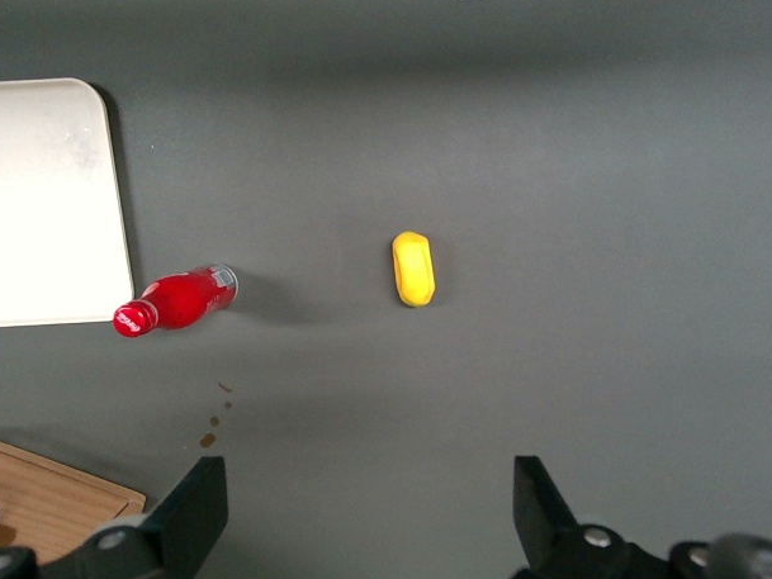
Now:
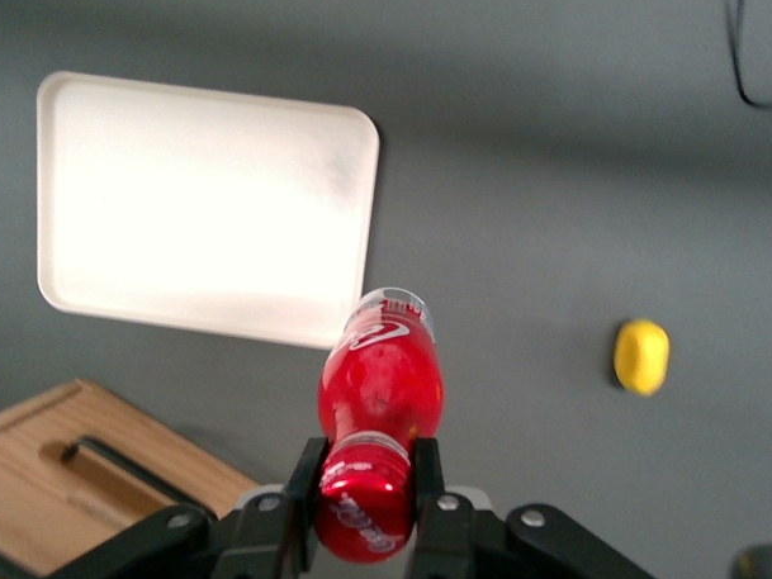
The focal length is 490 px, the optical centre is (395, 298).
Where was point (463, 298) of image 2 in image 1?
[232, 246]
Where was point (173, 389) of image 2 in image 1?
out of view
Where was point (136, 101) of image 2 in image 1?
out of view
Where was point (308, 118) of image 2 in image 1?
[34, 97]
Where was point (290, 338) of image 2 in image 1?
[78, 320]
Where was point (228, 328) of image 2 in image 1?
[16, 322]
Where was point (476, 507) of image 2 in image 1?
on the gripper
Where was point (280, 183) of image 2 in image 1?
[26, 167]
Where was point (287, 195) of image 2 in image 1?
[35, 178]
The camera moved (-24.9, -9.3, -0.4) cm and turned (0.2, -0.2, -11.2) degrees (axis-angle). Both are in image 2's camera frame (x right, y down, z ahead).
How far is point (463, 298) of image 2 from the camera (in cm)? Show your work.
In image 1: (232, 246)
Lens distortion: small
Corrected for the turn = (232, 246) rotated by (-0.2, 0.2, 11.2) degrees = (247, 217)
Parallax in x = 247 − 463 = -216 px
Pixels from centre = 247 − 395 = -148 px
Depth = (focal length × move right − pixels from centre × move ahead) ÷ parallax = (490 × (-24.9) − (-148) × (-0.4)) ÷ (-216) = (-12201 − 59.2) ÷ (-216) = -12260.2 ÷ (-216) = 56.8 cm
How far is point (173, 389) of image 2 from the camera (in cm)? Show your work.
In image 1: out of view, so can't triangulate
Depth ≈ 60.2 cm
